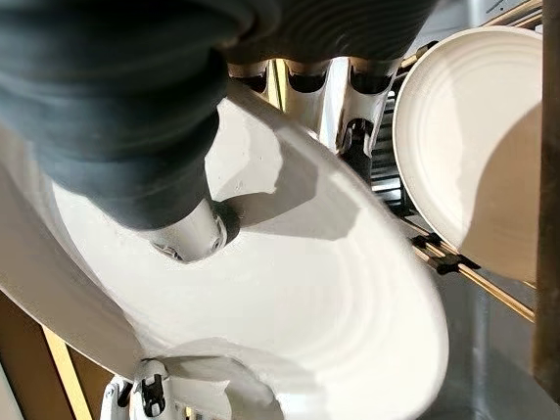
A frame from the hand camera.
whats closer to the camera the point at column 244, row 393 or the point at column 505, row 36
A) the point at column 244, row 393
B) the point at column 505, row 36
A
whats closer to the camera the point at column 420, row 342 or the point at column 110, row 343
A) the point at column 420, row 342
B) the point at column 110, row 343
A
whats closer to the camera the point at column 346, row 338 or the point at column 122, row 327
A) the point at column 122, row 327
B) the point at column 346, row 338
B
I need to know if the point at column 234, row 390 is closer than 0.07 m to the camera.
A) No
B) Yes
A
